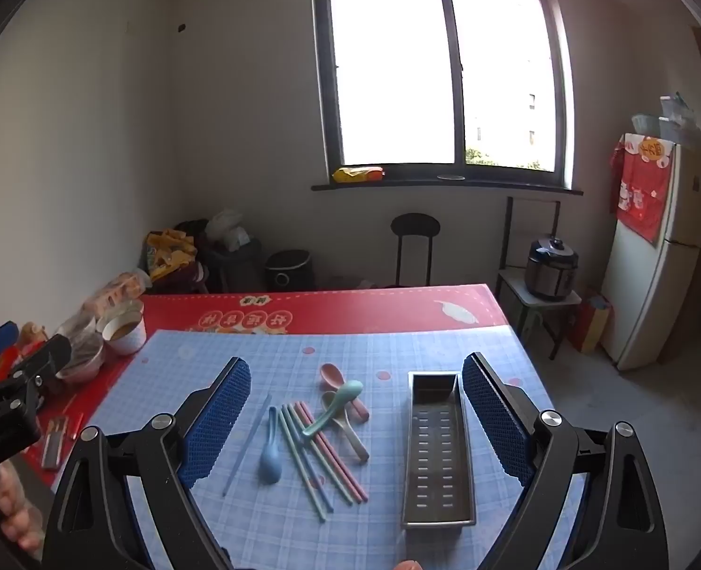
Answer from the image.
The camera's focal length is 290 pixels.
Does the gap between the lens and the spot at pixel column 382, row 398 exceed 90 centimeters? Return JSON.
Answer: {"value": false}
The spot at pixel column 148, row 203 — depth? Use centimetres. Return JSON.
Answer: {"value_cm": 113.8}
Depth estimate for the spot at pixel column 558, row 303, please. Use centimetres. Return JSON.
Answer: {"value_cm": 116.6}
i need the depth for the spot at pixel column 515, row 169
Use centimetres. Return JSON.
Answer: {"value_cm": 139.5}
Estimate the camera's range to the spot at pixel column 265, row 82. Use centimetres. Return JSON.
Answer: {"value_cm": 117.4}
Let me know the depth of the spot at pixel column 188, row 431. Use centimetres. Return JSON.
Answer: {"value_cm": 7.0}
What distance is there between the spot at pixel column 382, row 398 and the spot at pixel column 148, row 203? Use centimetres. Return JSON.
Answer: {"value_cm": 137.1}
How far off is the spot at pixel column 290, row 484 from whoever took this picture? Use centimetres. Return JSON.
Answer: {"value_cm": 35.9}
